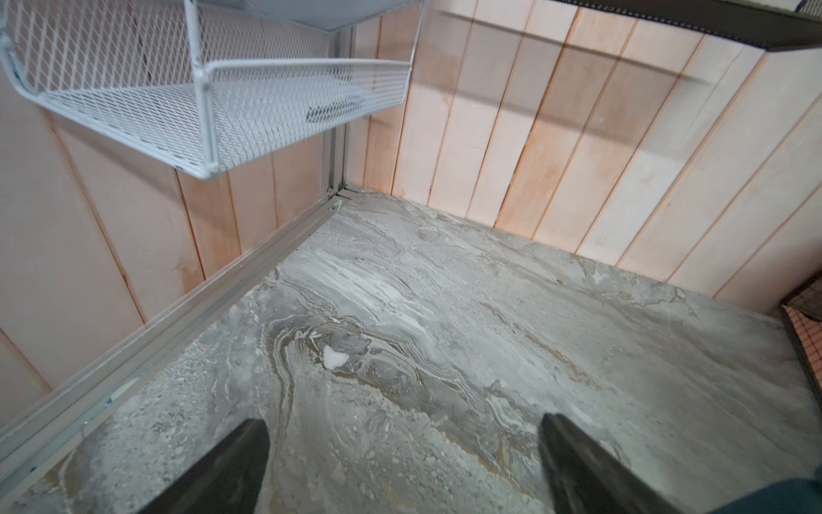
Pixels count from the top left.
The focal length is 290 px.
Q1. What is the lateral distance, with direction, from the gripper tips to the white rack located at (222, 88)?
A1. 8 cm to the left

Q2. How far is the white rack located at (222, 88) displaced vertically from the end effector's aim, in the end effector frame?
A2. 10 cm up

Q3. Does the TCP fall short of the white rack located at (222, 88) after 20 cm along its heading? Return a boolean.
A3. false

